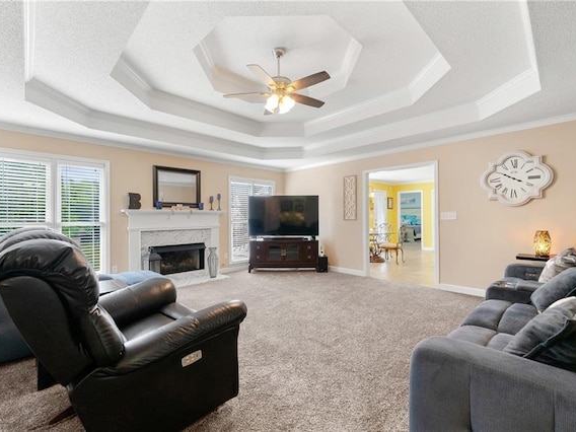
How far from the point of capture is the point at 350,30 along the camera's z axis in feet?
8.18

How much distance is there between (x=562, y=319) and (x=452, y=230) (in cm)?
377

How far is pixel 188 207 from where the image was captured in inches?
214

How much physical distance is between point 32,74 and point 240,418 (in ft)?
11.8

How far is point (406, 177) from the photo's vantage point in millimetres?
9613

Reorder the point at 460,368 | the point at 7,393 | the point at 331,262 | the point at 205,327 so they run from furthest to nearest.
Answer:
the point at 331,262 > the point at 7,393 > the point at 205,327 > the point at 460,368

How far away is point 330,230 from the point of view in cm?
640

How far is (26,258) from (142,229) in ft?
13.0

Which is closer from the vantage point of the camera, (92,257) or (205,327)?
(205,327)

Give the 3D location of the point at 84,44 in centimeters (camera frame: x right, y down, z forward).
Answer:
(-165, -139, 228)

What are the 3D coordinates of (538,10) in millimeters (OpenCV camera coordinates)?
(1524, -1250, 1799)

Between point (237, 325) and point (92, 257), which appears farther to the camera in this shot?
point (92, 257)

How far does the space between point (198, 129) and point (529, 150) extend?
4690 millimetres

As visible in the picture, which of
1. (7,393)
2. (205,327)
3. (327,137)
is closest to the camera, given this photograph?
(205,327)

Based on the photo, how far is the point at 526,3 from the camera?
176 cm

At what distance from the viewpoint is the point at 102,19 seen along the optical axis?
79.5 inches

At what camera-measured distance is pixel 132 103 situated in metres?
3.47

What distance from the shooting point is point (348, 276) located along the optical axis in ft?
18.6

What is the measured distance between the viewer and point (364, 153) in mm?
5617

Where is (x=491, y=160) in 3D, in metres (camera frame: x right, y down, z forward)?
(2.93, -0.80, 4.24)

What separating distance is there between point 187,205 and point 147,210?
0.81m

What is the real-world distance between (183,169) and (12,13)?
375 centimetres

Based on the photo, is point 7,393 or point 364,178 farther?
point 364,178
